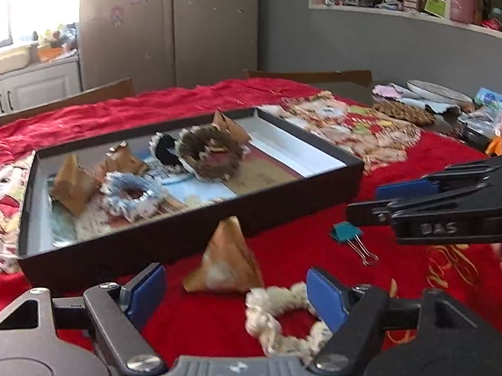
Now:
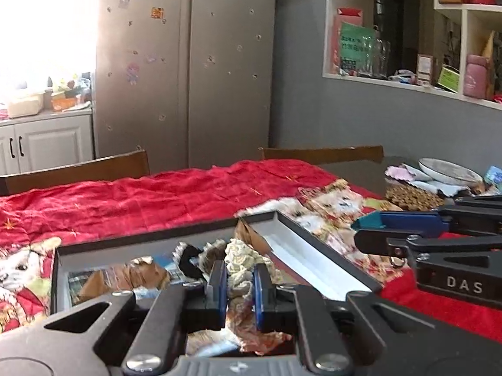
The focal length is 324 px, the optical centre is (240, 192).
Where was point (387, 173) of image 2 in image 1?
[374, 91]
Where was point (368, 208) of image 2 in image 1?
[353, 113]
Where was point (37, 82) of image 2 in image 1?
[23, 38]
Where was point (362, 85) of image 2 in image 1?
[348, 14]
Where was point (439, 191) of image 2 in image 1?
[427, 106]
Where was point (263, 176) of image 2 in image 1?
[247, 91]
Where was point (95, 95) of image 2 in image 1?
[80, 42]
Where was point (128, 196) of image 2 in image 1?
[112, 113]
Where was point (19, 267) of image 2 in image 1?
[2, 180]
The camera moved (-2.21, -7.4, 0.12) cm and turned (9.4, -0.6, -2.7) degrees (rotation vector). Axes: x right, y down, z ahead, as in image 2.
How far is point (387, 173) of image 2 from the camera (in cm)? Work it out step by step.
Same point in image 1: (374, 91)
Lens distortion: too large to triangulate
Estimated depth ≈ 84.6 cm
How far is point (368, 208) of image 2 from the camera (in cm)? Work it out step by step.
Same point in image 1: (353, 113)
Lens distortion: too large to triangulate
Estimated depth ≈ 59.0 cm
